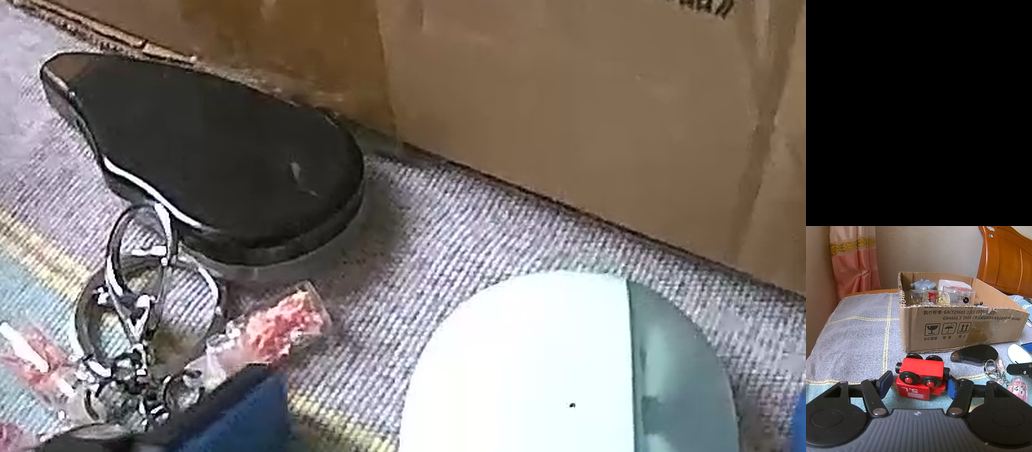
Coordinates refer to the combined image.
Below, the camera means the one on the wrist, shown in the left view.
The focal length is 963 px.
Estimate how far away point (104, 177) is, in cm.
18.2
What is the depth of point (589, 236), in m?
0.185
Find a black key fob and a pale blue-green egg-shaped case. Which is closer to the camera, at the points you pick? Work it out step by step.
Black key fob: pixel (217, 157), depth: about 18.0 cm
Pale blue-green egg-shaped case: pixel (572, 447), depth: about 13.2 cm
Compare the depths: 13.2 < 18.0
Answer: pale blue-green egg-shaped case
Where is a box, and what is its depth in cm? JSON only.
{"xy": [578, 2], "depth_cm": 14.5}
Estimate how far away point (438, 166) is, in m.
0.197
